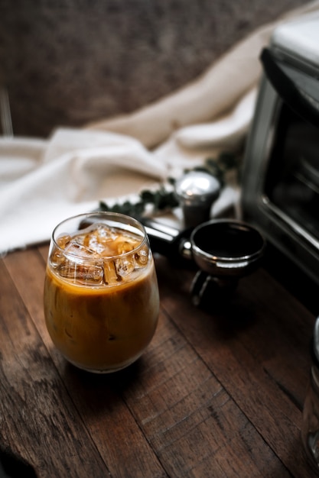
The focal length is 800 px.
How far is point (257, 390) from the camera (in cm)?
64.7
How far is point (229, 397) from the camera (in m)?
0.64
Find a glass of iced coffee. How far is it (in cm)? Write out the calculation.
Location: (101, 292)
Endpoints: (98, 212), (104, 373)
Size in the image = √((104 − 98)² + (373 − 212)²) = 161 px
True size ≈ 12.3 cm
Depth = focal length × true size ÷ size in the image = 800 × 12.3 ÷ 161 = 61.1 cm
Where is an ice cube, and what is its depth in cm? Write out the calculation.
Location: (82, 272)
Endpoints: (57, 268), (103, 277)
Size in the image = √((103 − 57)² + (277 − 268)²) = 47 px
True size ≈ 3.5 cm
Depth = focal length × true size ÷ size in the image = 800 × 3.5 ÷ 47 = 59.6 cm
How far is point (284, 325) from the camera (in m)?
0.71
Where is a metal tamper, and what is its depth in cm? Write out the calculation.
Location: (196, 196)
Endpoints: (192, 227), (200, 171)
Size in the image = √((200 − 192)² + (227 − 171)²) = 57 px
True size ≈ 5.4 cm
Depth = focal length × true size ÷ size in the image = 800 × 5.4 ÷ 57 = 75.8 cm
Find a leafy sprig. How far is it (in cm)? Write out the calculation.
Location: (166, 193)
Endpoints: (100, 210), (236, 159)
Size in the image = √((236 − 100)² + (210 − 159)²) = 145 px
True size ≈ 15.3 cm
Depth = focal length × true size ÷ size in the image = 800 × 15.3 ÷ 145 = 84.4 cm
